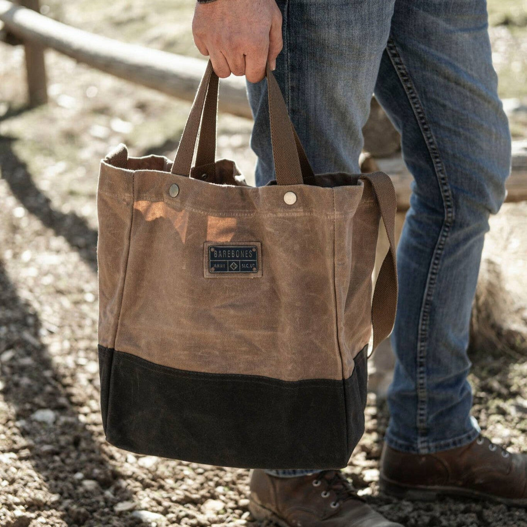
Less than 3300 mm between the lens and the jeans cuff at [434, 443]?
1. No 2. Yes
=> 2. Yes
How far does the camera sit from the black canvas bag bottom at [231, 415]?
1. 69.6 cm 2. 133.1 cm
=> 2. 133.1 cm
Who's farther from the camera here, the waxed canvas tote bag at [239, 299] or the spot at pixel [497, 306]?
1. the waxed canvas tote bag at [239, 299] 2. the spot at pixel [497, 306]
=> 2. the spot at pixel [497, 306]
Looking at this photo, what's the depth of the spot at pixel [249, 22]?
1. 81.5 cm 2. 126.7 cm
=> 2. 126.7 cm
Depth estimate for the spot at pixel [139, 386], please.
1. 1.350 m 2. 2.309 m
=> 1. 1.350 m
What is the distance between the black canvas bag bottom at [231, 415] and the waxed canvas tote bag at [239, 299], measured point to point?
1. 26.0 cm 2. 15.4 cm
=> 2. 15.4 cm
